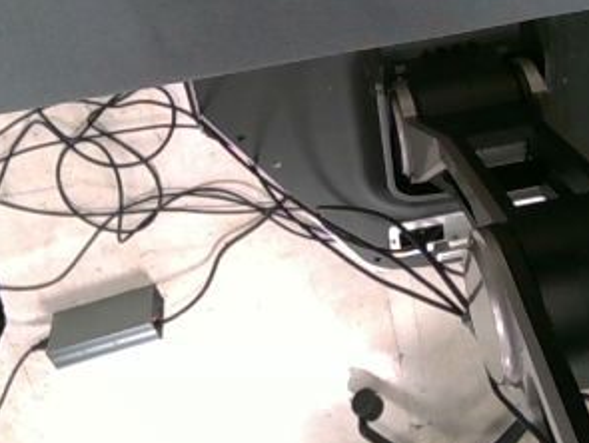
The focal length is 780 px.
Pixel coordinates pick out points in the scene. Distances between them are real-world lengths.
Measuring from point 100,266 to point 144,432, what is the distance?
0.501 m

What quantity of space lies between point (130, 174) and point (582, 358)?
0.972 meters

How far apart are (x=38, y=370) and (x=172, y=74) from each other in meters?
1.535

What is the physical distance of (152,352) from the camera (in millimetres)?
1628

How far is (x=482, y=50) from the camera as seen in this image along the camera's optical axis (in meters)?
0.891

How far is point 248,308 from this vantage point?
1572mm

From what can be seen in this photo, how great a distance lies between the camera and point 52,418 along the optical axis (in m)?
1.745

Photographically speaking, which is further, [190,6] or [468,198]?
[468,198]

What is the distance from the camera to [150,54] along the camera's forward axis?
0.219 metres

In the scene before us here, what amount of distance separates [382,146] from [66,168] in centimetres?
62.8

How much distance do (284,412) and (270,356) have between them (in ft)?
0.624

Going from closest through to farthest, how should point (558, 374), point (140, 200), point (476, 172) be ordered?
point (558, 374) < point (476, 172) < point (140, 200)

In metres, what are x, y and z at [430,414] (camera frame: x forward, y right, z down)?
(1.851, 0.315, 0.442)

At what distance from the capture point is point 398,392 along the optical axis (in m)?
1.787

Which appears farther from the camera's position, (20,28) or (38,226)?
(38,226)

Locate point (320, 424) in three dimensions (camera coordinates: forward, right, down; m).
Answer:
(1.832, 0.060, 0.457)

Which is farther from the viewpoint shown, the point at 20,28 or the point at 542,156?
the point at 542,156

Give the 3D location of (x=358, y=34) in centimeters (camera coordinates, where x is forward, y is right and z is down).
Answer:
(22.1, 1.9, -5.4)

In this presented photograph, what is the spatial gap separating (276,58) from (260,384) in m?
1.552

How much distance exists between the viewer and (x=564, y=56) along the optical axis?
2.892 feet

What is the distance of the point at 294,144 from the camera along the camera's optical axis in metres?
0.945

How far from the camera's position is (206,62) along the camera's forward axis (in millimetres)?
222

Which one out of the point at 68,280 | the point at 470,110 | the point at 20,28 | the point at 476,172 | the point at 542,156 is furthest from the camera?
the point at 68,280
